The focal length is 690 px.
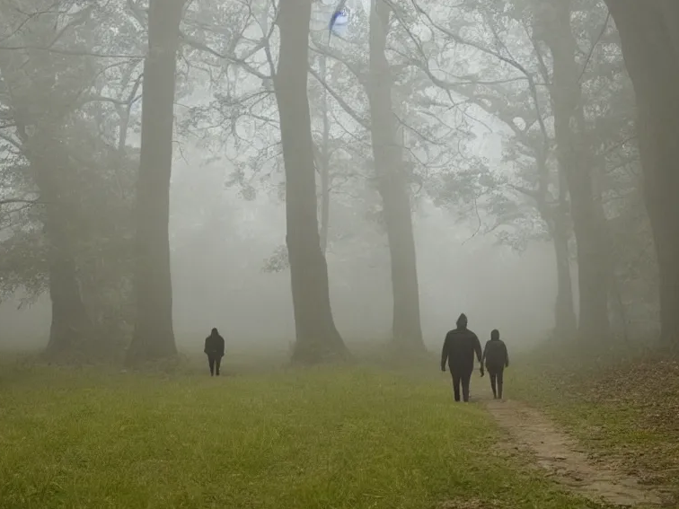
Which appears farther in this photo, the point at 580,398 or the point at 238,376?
the point at 238,376

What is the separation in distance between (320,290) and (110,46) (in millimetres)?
13867

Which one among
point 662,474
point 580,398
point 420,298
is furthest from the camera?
point 420,298

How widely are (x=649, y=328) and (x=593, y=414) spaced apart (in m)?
22.8

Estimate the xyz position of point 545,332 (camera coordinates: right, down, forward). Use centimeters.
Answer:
(1186, 452, 4101)

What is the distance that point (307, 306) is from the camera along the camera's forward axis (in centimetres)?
2053

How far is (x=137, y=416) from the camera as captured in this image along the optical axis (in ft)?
32.4

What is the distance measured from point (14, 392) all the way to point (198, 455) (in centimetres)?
696

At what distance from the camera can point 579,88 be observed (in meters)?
25.7

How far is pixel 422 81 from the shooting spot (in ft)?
110

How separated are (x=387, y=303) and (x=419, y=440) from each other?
4791 centimetres

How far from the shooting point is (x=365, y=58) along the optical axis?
102ft

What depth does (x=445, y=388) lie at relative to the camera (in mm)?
15539

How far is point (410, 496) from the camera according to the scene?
6469mm

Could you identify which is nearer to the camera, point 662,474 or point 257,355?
point 662,474

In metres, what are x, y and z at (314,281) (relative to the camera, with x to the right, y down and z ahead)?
(-0.75, 0.80, 20.68)

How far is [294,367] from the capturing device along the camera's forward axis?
19.6 meters

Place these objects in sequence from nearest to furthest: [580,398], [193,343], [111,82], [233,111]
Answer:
[580,398] < [233,111] < [111,82] < [193,343]

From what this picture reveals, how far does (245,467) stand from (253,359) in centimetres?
1810

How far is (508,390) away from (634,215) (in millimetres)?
12652

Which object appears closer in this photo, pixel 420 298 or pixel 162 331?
pixel 162 331

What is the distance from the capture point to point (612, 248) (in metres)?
26.6

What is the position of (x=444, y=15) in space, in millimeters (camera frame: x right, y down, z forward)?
(6247, -14345, 42197)
